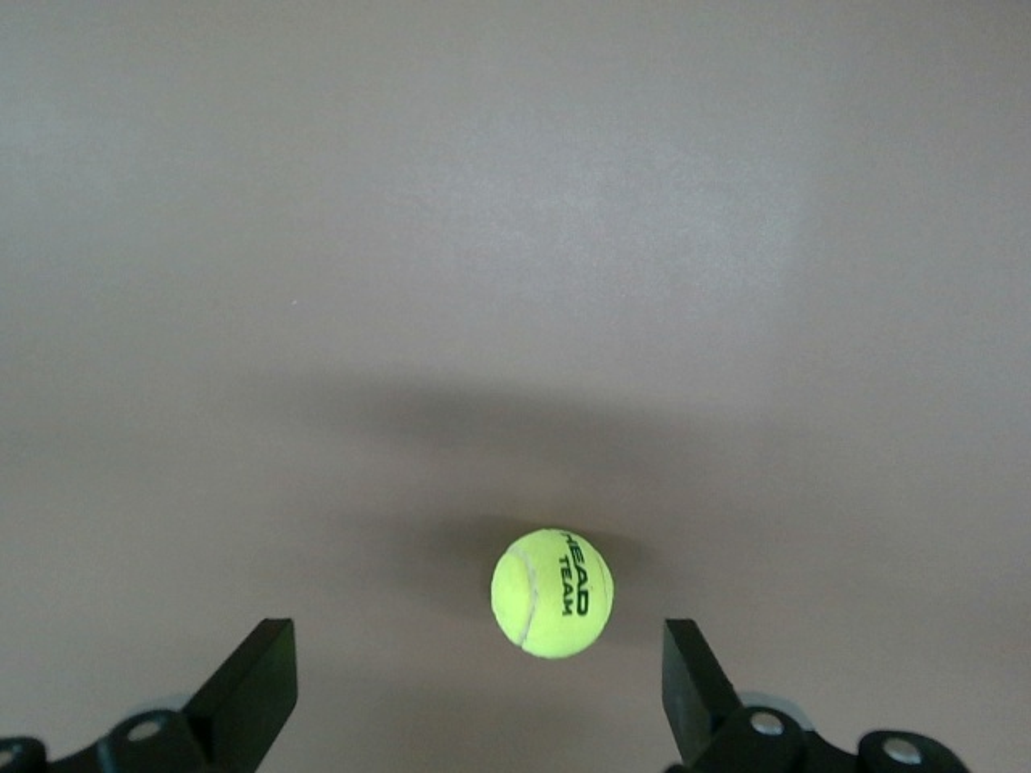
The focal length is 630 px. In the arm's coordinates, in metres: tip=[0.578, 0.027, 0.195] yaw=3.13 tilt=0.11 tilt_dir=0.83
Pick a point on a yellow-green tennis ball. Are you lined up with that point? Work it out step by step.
Yellow-green tennis ball: pixel (553, 580)
Spot straight below the gripper: (527, 443)
Offset right in the picture ≈ 0.015 m
Offset up in the picture ≈ -0.057 m
Picture right, in the arm's axes = (cos(yaw), sin(yaw)) = (cos(3.13), sin(3.13)) = (-1.000, 0.012)
Picture up, in the arm's axes = (-sin(yaw), cos(yaw)) = (-0.012, -1.000)
Move = offset right × picture right + offset up × picture up = 0.015 × (-1.000, 0.012) + (-0.057) × (-0.012, -1.000) = (-0.014, 0.057) m
New position = tip + move = (0.578, 0.027) + (-0.014, 0.057) = (0.564, 0.084) m
Distance to move = √((-0.014)² + 0.057²) = 0.059 m
Lined up (within 0.02 m)? 0.059 ≥ 0.02, so no
